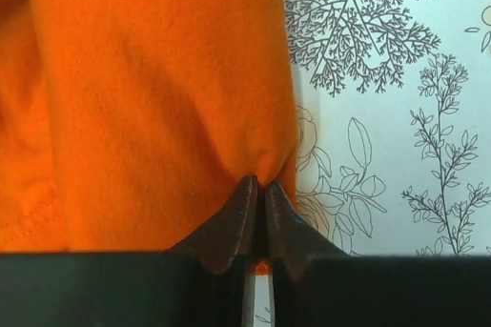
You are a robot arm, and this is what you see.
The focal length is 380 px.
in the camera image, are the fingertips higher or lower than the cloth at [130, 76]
lower
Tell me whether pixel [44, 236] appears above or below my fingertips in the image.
below
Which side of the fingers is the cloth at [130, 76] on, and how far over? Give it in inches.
1.7 in to the left
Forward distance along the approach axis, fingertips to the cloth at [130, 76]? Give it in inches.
0.6 in
